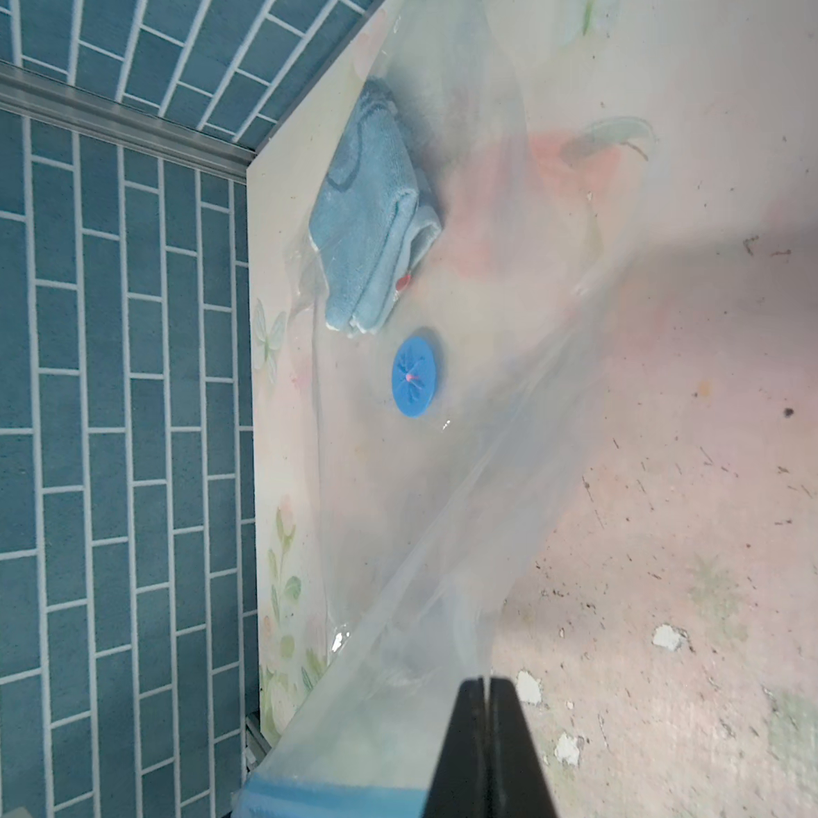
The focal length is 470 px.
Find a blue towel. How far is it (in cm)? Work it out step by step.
Pixel: (376, 227)
Opposite edges: (333, 329), (406, 144)
Span in the image = sqrt((406 - 333)^2 + (329 - 144)^2) = 199 px
True span ≈ 15.7 cm
Depth = focal length * true span / span in the image = 470 * 15.7 / 199 = 37.1 cm
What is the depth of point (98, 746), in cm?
55.4
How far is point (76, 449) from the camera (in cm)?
53.6
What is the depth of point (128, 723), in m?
0.573
